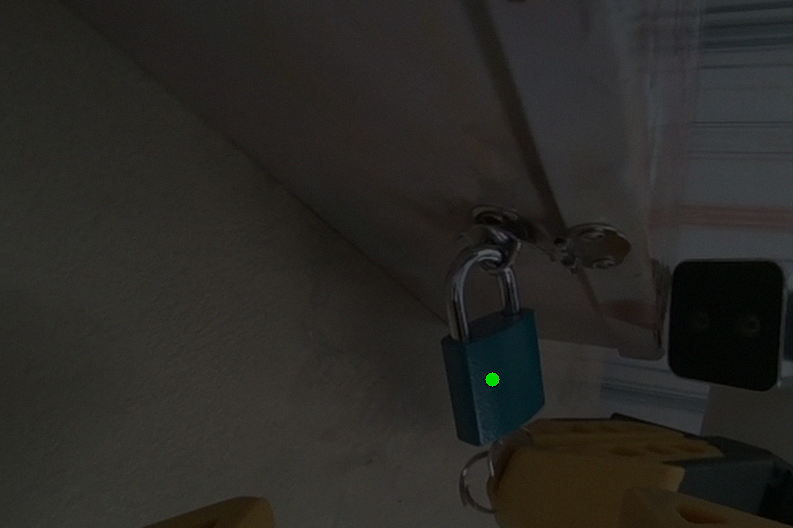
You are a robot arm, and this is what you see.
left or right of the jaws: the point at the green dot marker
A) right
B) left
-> A)
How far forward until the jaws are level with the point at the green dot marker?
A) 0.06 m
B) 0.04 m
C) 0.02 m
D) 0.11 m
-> B)
